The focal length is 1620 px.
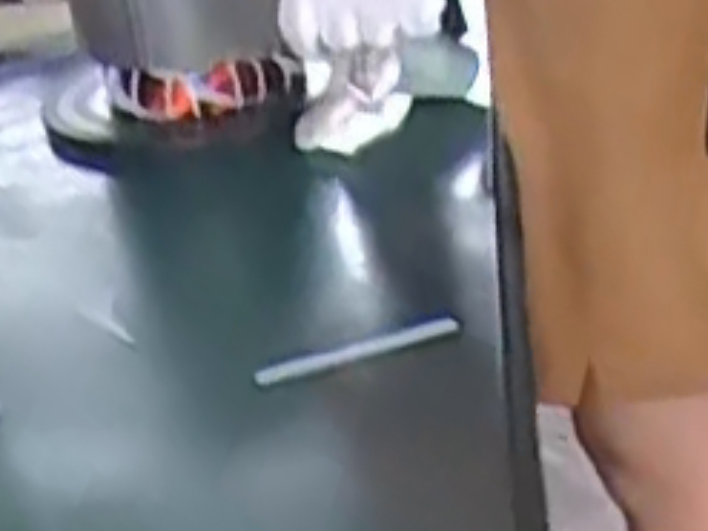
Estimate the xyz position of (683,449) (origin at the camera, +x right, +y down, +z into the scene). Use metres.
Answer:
(0.253, 0.141, 1.233)

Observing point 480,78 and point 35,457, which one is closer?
point 35,457

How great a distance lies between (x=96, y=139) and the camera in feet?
3.571

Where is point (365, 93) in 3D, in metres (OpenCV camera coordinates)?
(0.007, -0.105, 0.987)

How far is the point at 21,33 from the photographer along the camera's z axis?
1.292 metres

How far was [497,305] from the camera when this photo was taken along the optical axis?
0.817m

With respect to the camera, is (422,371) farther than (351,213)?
No

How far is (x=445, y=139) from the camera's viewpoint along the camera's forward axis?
1.117 metres

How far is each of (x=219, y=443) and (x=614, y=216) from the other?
0.338 m

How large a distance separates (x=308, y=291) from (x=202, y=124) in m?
0.147

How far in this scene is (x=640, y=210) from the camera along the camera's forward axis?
3.315 ft

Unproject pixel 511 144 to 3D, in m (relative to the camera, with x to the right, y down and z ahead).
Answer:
(0.100, -0.077, 1.026)

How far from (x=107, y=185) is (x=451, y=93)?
0.240 metres

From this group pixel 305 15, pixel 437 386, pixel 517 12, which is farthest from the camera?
pixel 517 12

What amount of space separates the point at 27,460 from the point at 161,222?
0.910 feet

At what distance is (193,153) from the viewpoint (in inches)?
41.71

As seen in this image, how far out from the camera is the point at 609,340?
3.488 feet

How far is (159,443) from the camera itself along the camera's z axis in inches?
31.48

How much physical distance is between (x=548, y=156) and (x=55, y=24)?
0.470 m

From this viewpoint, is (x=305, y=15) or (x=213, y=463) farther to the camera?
(x=305, y=15)

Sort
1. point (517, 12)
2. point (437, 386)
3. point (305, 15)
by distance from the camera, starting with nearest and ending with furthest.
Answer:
point (437, 386) → point (305, 15) → point (517, 12)

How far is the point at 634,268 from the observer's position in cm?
103.3

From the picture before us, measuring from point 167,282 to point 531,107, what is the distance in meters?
0.256
